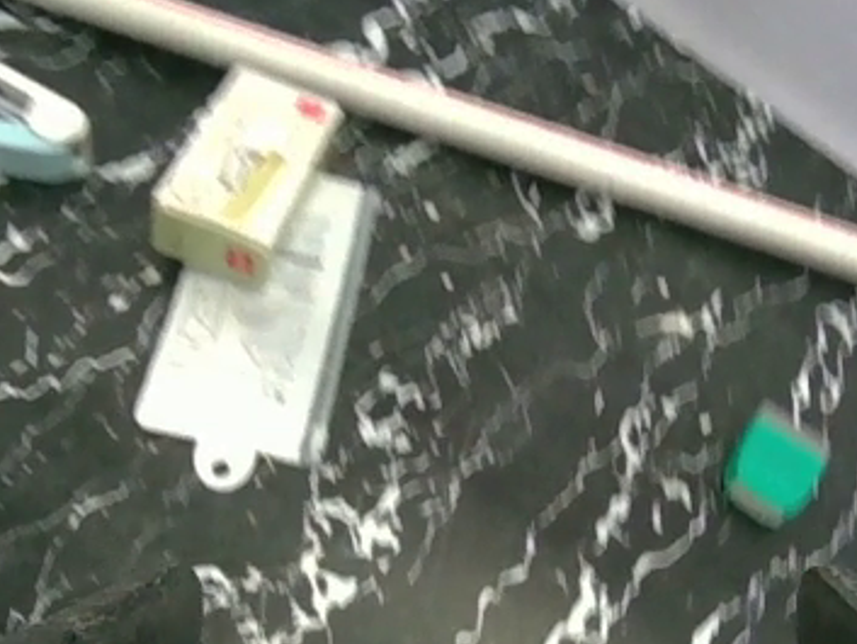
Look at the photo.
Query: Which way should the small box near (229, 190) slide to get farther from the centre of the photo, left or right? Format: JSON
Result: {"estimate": "left"}
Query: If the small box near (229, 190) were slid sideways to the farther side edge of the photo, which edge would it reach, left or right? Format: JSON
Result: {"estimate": "right"}
